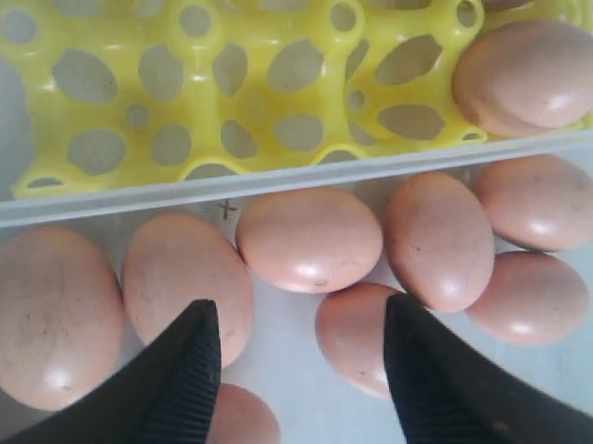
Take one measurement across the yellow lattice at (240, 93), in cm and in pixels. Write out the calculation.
True size ~ 14.9 cm
Opposite edges: (27, 98), (450, 89)
Size in the image = sqrt((450 - 27)**2 + (98 - 89)**2) = 423 px
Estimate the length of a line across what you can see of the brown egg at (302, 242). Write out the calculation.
True size ~ 5.6 cm
Opposite edges: (239, 251), (381, 231)
Size in the image = sqrt((381 - 239)**2 + (251 - 231)**2) = 143 px
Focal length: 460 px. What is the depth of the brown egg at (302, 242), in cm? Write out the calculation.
Distance from the camera = focal length * true size / size in the image = 460 * 5.6 / 143 = 18.0 cm
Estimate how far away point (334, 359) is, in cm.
18.0
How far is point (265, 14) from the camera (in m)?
0.16
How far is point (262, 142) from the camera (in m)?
0.17
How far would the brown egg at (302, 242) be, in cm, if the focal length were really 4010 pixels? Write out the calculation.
Distance from the camera = focal length * true size / size in the image = 4010 * 5.6 / 143 = 157.0 cm
